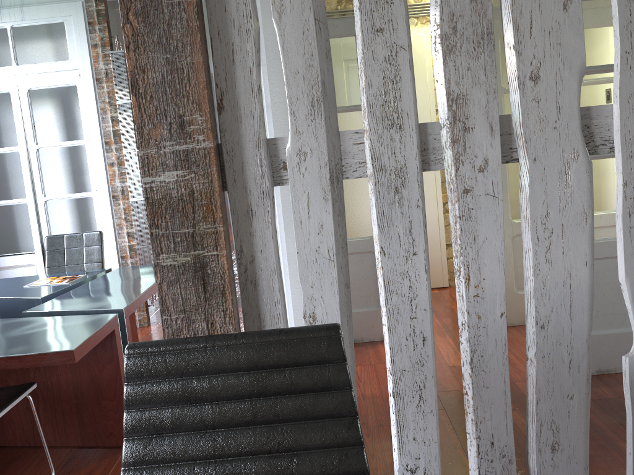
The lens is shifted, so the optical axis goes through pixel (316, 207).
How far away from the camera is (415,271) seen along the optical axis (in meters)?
1.36

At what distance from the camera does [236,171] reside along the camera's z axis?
133 centimetres

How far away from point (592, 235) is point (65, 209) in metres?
4.61

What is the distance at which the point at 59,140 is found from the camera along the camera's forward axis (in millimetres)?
4844

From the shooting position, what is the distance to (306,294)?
4.47 ft

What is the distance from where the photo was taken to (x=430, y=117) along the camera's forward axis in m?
4.76

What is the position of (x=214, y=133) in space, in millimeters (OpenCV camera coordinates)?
(-244, -175, 1303)

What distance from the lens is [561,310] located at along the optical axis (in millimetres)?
1366

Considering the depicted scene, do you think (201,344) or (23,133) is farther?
(23,133)

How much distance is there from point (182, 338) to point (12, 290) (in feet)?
9.66

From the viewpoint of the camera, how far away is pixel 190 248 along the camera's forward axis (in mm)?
1309

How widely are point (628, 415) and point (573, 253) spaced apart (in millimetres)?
458

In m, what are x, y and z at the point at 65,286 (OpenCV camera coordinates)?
(-1.56, 0.50, 3.41)

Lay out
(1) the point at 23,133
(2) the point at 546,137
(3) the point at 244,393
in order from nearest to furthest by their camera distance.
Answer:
(3) the point at 244,393 → (2) the point at 546,137 → (1) the point at 23,133

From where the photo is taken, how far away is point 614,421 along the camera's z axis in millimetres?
2483

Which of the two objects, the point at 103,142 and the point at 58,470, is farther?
the point at 103,142

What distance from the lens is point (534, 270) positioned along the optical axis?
1.36 meters

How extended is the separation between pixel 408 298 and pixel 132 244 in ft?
12.0

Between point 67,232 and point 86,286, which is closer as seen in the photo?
point 86,286

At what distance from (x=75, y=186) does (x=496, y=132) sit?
4.41m

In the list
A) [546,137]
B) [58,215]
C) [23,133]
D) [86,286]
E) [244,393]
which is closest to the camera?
[244,393]

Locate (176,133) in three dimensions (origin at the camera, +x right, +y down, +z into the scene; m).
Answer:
(-0.33, -0.17, 1.28)

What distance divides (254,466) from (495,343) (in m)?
0.68
